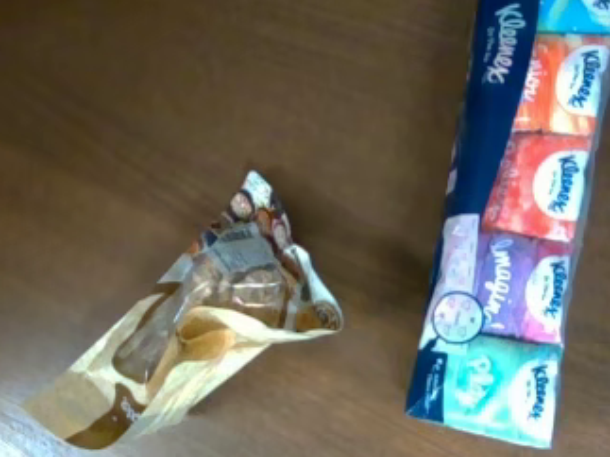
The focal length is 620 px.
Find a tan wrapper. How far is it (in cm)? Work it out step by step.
Pixel: (242, 299)
Edges: (101, 448), (298, 248)
Span in the image = sqrt((298 - 101)^2 + (448 - 248)^2) = 281 px
Actual span ≈ 17.7 cm
Depth = focal length * actual span / span in the image = 620 * 17.7 / 281 = 39.1 cm
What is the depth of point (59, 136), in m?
0.48
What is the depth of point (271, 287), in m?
0.37
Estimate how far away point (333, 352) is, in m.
0.40
